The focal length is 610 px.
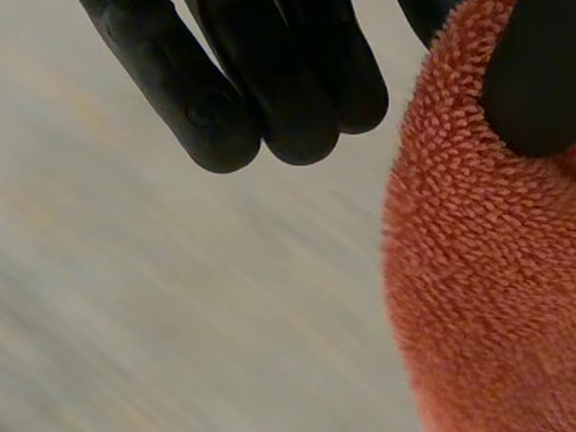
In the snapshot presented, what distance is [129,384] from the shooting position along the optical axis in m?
0.555

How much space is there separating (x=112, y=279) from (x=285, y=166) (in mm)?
175

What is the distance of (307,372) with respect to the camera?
55.2 cm

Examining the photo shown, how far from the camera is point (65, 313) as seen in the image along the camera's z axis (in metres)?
0.548

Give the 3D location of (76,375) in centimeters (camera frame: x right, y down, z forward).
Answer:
(-17.7, 13.5, 55.5)

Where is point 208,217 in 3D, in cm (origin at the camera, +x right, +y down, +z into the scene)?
(-6.7, 0.1, 53.7)

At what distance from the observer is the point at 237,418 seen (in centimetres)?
55.8

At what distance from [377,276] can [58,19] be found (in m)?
0.346

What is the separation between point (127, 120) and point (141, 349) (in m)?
0.197

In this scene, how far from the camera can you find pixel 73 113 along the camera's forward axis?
526mm

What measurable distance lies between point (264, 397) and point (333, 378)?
63mm

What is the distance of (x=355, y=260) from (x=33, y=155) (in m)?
0.284

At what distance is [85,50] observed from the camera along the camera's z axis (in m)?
0.519

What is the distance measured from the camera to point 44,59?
52.0cm

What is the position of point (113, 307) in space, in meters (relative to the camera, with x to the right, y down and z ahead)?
(-0.146, 0.077, 0.547)

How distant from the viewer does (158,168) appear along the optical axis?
53.1 cm

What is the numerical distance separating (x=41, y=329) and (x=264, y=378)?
7.58 inches

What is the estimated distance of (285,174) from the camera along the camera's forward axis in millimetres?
532
